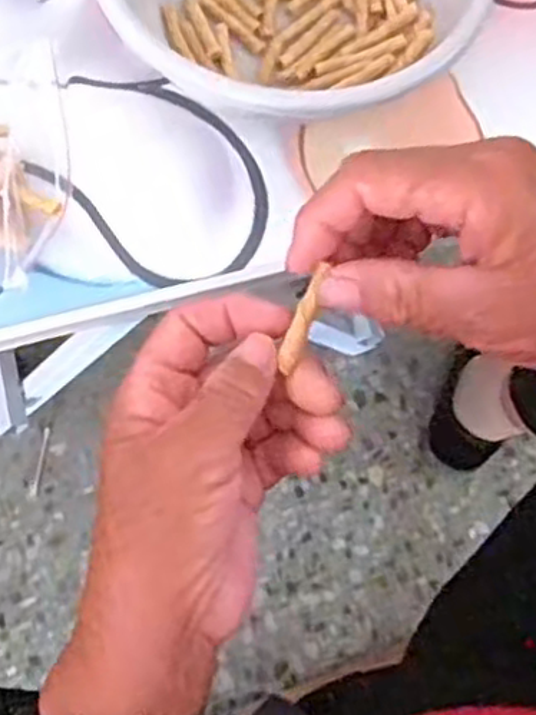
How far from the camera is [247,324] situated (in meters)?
0.317

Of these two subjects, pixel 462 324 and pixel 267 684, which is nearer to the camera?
pixel 462 324

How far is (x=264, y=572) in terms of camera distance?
2.861 ft

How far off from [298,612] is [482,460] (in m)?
0.247

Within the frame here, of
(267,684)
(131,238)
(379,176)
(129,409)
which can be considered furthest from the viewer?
(267,684)

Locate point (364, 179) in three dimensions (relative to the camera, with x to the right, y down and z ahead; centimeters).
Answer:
(3.0, -5.6, 26.6)

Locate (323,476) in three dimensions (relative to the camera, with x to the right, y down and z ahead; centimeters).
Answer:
(5.4, 12.0, 91.2)

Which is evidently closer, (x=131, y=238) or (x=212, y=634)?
(x=212, y=634)

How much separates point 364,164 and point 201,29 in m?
0.213

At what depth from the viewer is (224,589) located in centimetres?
28.9

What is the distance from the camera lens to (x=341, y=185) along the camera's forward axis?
270mm

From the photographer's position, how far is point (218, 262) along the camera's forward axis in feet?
1.316

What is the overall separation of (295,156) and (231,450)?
193mm

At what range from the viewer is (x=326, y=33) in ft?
1.445

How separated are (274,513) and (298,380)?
608 millimetres

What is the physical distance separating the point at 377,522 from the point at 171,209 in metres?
0.570

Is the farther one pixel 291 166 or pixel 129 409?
pixel 291 166

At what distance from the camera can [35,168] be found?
397mm

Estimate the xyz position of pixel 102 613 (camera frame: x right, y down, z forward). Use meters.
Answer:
(-0.053, 0.080, 0.276)

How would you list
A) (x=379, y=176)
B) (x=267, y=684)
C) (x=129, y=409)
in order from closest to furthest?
1. (x=379, y=176)
2. (x=129, y=409)
3. (x=267, y=684)

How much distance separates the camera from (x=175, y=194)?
1.359 ft

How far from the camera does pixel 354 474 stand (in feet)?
3.013

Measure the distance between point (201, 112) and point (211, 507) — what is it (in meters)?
0.227
